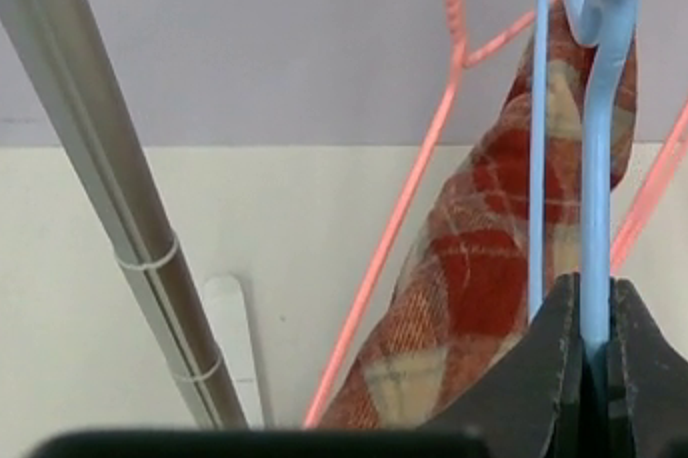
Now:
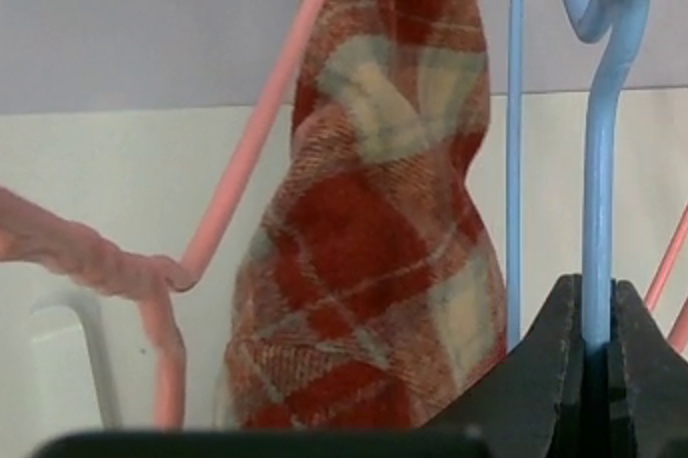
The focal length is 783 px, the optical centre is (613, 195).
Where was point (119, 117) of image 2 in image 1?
[270, 150]
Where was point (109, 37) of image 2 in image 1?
[278, 82]
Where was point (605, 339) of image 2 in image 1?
on the gripper
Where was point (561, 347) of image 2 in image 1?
on the gripper
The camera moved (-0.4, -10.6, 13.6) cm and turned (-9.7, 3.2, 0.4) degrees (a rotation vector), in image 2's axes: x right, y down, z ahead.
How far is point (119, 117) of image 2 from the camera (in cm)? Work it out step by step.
In image 1: (270, 150)
Lens distortion: small
Without the rotation = (270, 150) rotated by (9.7, -3.2, -0.4) degrees = (206, 14)
Parallax in y = 14 - 117 = -103 px
Pixels from centre = 14 - 195 = -181 px
Depth = (focal length * move down - pixels from centre * move ahead) / parallax = (783 * (-10.6) - (-181) * 13.6) / (-103) = (-8299.8 - (-2461.6)) / (-103) = -5838.2 / (-103) = 56.7 cm
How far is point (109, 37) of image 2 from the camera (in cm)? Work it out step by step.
In image 1: (278, 82)
Lens distortion: too large to triangulate
Estimated depth: about 49.9 cm
